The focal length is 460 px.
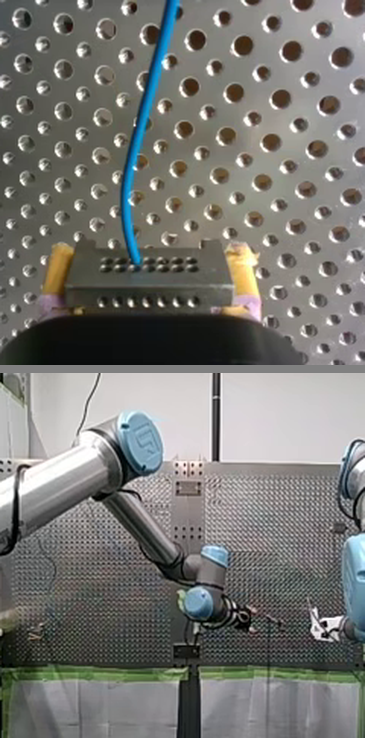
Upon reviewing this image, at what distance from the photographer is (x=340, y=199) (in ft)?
0.723

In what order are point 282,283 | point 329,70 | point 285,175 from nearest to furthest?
point 329,70 < point 285,175 < point 282,283

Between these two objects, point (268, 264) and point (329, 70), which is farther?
point (268, 264)

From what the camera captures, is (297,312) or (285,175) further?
(297,312)

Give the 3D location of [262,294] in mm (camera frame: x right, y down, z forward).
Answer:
(42, 60, 247)

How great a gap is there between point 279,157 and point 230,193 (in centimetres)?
2.9

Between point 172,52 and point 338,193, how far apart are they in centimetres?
10.0

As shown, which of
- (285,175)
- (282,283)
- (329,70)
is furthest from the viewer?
(282,283)

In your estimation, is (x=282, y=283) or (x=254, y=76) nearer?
(x=254, y=76)

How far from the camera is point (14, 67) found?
0.709 ft

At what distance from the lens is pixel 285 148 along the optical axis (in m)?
0.215

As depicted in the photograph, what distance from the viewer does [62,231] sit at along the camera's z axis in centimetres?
24.9

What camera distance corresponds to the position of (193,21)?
19.9 cm

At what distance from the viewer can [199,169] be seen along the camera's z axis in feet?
0.736

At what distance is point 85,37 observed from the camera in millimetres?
206

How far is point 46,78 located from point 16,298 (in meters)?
0.139

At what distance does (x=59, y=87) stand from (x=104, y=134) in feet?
0.100

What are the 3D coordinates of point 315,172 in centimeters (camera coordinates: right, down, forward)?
(6.1, -0.4, 21.7)

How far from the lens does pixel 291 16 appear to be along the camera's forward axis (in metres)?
0.193

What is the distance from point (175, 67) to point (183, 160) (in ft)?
0.144

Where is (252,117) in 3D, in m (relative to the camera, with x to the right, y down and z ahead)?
(0.032, -0.030, 0.214)

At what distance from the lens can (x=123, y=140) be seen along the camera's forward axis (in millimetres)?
227

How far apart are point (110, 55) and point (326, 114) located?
0.099 meters
